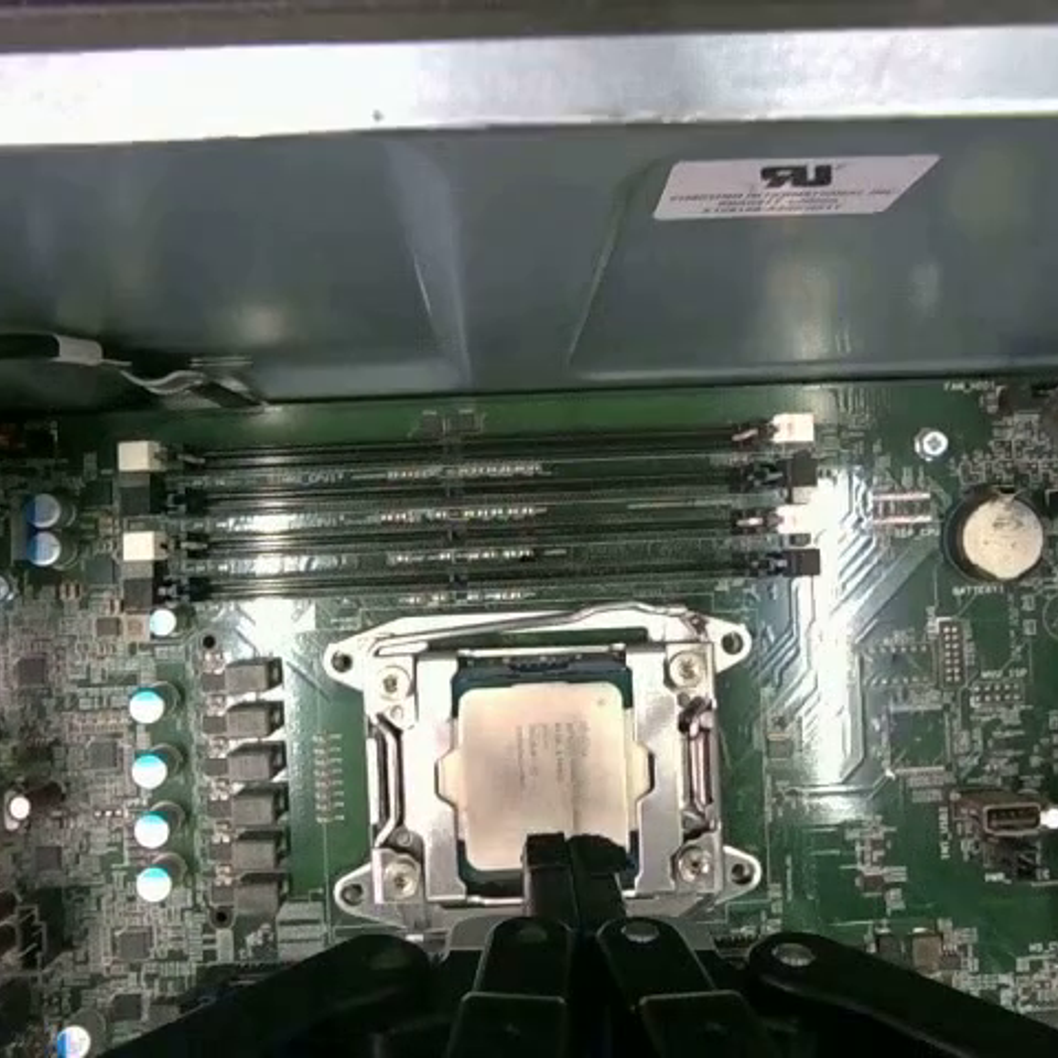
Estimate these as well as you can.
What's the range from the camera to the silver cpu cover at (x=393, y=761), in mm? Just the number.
206
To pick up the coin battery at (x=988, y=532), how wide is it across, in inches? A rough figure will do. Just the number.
1
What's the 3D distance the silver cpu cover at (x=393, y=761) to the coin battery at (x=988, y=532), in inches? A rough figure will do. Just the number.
6
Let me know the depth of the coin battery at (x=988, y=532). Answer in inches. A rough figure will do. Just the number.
8
